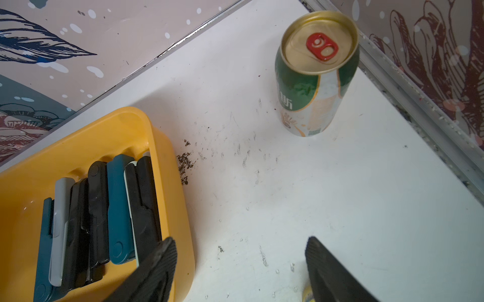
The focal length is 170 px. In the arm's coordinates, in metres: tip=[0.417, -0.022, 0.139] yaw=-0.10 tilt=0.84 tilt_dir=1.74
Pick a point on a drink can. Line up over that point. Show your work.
Drink can: at (314, 78)
Going straight down, the gripper lands at: (270, 227)
Gap right in the image ≈ 0.051 m
Gap up in the image ≈ 0.104 m
Image right, in the arm's axes = (cos(yaw), sin(yaw)) = (cos(-0.10), sin(-0.10)) = (0.995, -0.100)
Image up, in the arm's axes = (-sin(yaw), cos(yaw)) = (0.100, 0.995)
Move = gap right · image right + gap up · image up = 0.051 · (0.995, -0.100) + 0.104 · (0.100, 0.995) = (0.061, 0.098) m
Target = tip + move = (0.417, -0.022) + (0.061, 0.098) = (0.478, 0.076) m
Length of the move = √(0.061² + 0.098²) = 0.115 m
Lined up before moving (within 0.02 m)? 0.115 ≥ 0.02, so no
